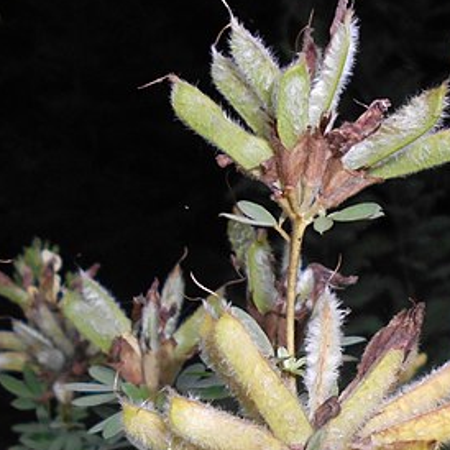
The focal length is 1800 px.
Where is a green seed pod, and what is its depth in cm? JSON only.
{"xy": [334, 64], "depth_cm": 31.6}
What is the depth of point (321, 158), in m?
0.312
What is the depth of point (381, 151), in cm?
31.7
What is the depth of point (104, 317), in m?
0.439
